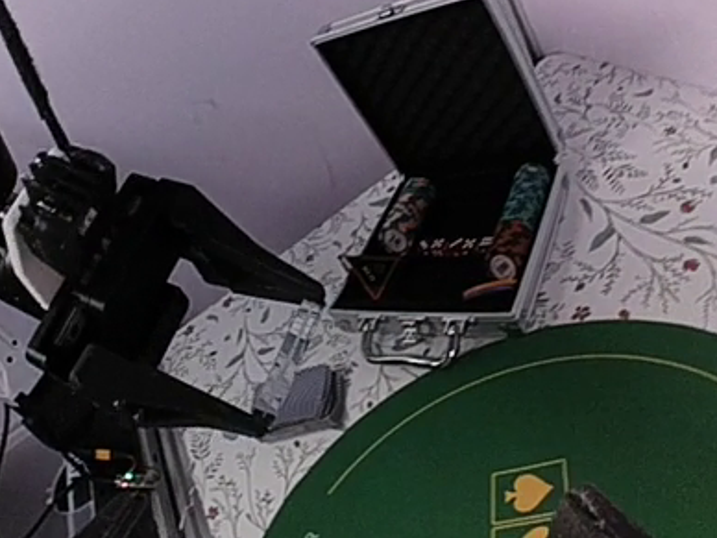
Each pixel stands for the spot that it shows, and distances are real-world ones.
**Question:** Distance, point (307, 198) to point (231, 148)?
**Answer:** roughly 13.4 centimeters

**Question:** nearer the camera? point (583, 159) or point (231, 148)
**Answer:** point (583, 159)

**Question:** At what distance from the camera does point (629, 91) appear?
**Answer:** roughly 70.3 centimeters

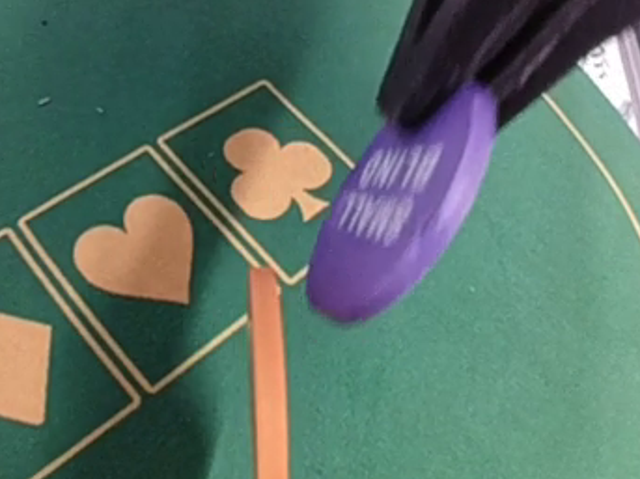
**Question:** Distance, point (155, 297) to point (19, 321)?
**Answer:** roughly 3.3 centimeters

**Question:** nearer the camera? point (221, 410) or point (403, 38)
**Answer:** point (403, 38)

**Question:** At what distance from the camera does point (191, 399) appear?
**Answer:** roughly 14.0 centimeters

